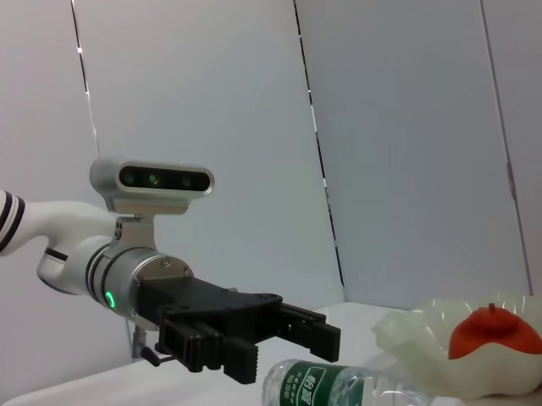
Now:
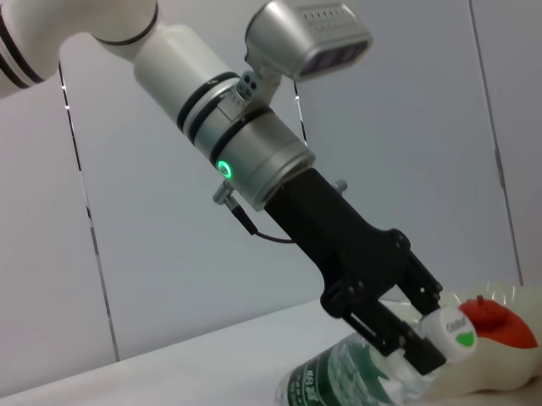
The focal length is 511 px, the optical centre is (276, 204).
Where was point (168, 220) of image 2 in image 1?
[184, 226]
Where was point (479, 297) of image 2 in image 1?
[491, 305]
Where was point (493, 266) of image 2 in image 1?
[503, 276]
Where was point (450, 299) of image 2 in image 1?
[461, 308]
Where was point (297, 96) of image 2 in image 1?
[312, 104]
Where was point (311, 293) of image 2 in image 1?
[322, 301]
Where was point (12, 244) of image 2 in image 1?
[35, 246]
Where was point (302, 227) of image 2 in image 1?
moved
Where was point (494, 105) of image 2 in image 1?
[505, 119]
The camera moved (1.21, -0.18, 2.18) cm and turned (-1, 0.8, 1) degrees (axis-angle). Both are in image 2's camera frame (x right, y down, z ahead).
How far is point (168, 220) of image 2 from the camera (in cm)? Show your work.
Same point in image 1: (184, 226)
Lens distortion: small
With the camera's turn undone = (184, 226) rotated by (1, -0.8, -1) degrees = (177, 219)
Disparity in x = 177 - 168 = 9 px, too small to triangulate
Depth ≈ 86.0 cm
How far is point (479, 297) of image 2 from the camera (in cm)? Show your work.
Same point in image 1: (491, 305)
Lens distortion: small
With the camera's turn undone = (491, 305) rotated by (1, -0.8, -1) degrees = (484, 292)
Disparity in x = 484 - 479 = 5 px, too small to triangulate
Depth ≈ 49.2 cm
